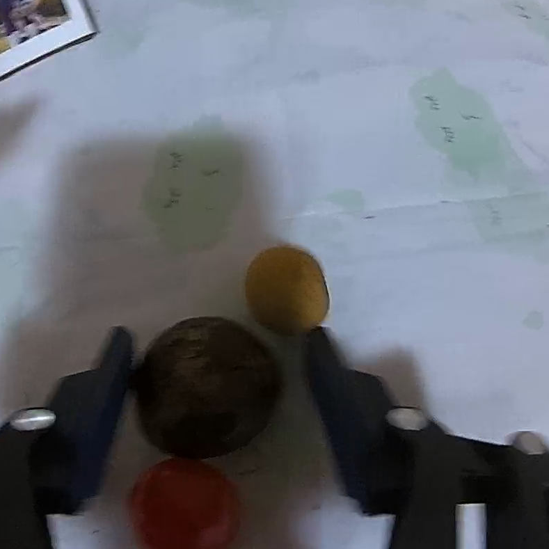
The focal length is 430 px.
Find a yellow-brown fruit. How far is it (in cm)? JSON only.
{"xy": [286, 289], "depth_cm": 11.9}
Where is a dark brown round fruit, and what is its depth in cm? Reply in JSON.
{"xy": [207, 388], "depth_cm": 10.2}
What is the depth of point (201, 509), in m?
0.084
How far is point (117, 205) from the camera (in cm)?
17.6
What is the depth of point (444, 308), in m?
0.122
